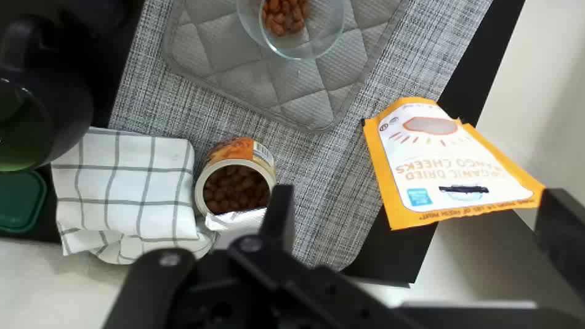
Looking through the camera, point [399, 5] is about 460 mm away.
Of point [377, 31] and point [414, 265], the one farther from the camera is point [414, 265].
The image puts point [45, 308] at a depth of 512 mm.
The camera sees point [226, 238] at a depth of 519 mm.
The camera sees point [227, 15] at a depth of 456 mm.
The Euclidean distance from point [377, 31] to point [399, 5] measures 34 mm.
A string stretched from point [45, 308] to point [414, 265] would measure 450 mm.
